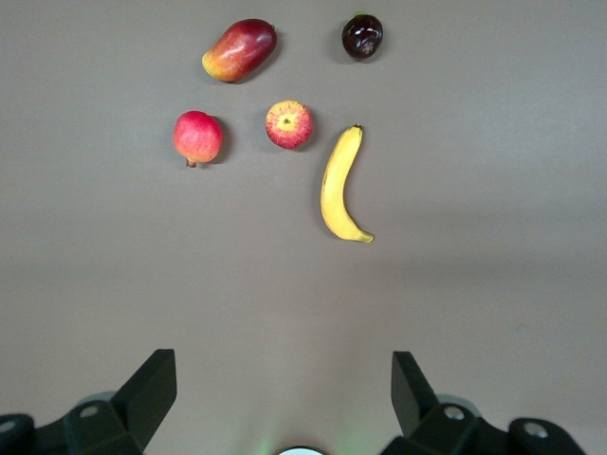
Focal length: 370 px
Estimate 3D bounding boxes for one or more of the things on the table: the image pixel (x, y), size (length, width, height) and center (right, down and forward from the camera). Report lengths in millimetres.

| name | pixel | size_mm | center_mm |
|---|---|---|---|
| yellow banana | [336, 216] | [184, 78, 40] | [65, -66, 602] |

